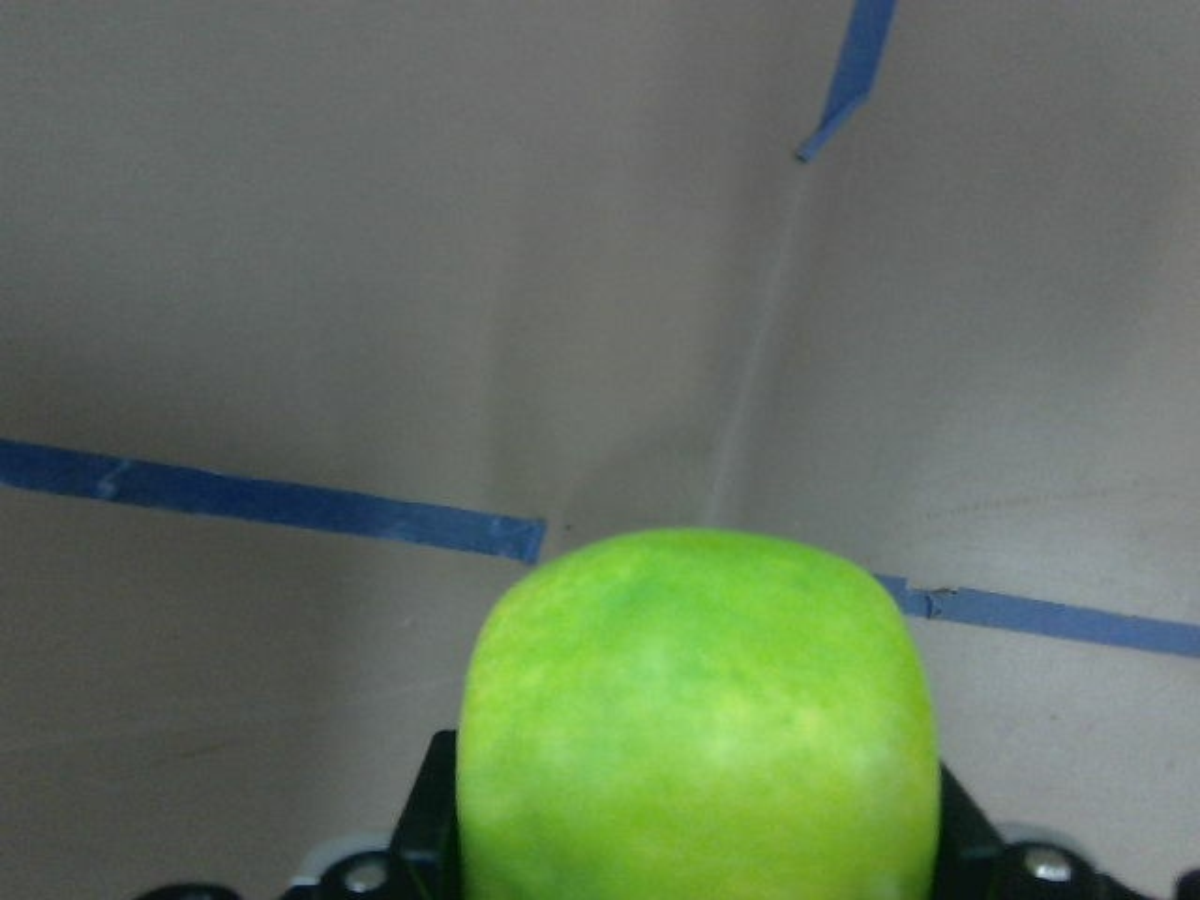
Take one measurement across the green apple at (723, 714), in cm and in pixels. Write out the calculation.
Real size ≈ 7.8 cm
Opposite edges: (462, 714), (930, 714)
Apparent size = 930 − 462 = 468 px
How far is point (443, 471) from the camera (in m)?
0.199
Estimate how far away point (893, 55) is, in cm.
19.7
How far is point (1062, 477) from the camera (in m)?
0.231
